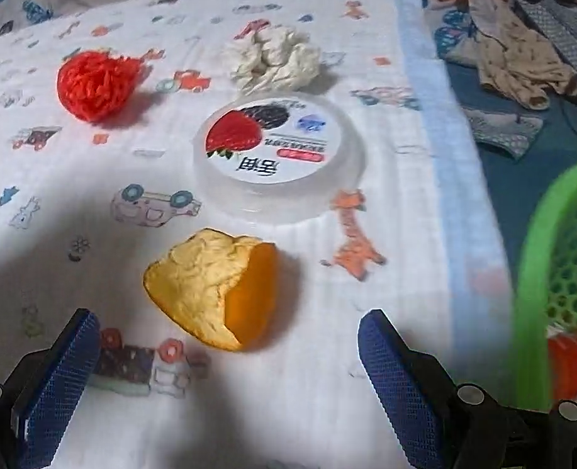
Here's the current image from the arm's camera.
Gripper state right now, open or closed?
Open
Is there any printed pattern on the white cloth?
Yes, it's printed with little cartoon pictures such as cars and a giraffe.
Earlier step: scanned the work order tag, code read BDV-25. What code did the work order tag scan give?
BDV-25
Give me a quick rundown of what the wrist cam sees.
A white cloth with cartoon prints has a curled orange-yellow piece in front, a round tub with a fruit label behind it, and red and off-white crumpled balls further back. Part of a green plastic container shows at the right edge, with some fabric in the top right corner. Two dark gripper fingers come in from the bottom.
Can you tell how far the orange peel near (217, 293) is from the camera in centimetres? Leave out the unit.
13.8
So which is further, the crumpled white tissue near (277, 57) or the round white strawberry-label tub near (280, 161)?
crumpled white tissue
